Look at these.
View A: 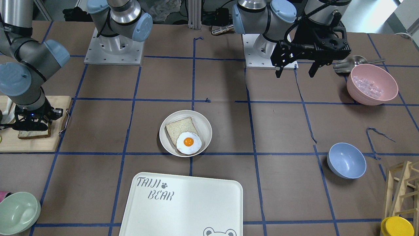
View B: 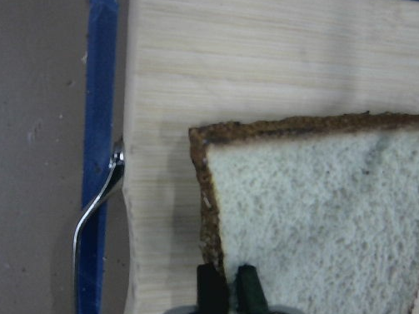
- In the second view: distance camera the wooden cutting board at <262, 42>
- 13.8cm
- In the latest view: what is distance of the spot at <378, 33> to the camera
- 14.9cm
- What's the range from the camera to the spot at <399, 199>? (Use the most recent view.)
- 17.0cm
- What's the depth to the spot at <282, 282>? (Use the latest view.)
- 16.4cm
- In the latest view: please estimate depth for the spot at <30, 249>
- 15.3cm
